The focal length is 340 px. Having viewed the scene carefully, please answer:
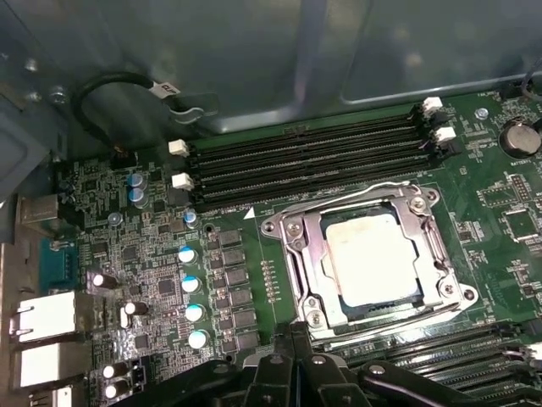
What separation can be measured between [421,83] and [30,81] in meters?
0.199

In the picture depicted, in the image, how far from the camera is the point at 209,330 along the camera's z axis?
16.5 centimetres

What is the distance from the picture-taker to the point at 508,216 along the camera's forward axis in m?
0.188

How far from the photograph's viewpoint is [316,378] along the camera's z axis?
9.9 cm

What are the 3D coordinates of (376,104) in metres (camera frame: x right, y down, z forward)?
(0.066, -0.063, 0.207)

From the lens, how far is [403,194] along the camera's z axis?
18.7 centimetres

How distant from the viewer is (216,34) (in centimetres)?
14.0

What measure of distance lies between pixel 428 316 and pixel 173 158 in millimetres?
154

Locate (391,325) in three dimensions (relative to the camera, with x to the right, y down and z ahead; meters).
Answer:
(0.060, 0.058, 0.165)

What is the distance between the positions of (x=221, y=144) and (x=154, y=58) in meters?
0.065

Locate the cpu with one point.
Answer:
[370, 257]

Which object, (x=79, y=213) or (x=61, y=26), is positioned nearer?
(x=61, y=26)

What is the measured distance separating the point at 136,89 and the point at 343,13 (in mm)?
98

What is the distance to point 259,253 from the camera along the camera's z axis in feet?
0.586

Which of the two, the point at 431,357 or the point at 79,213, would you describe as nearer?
the point at 431,357

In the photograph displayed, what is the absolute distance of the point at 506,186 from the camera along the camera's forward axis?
19.4 centimetres

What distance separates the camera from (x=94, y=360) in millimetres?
159

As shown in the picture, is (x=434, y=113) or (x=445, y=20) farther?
(x=434, y=113)
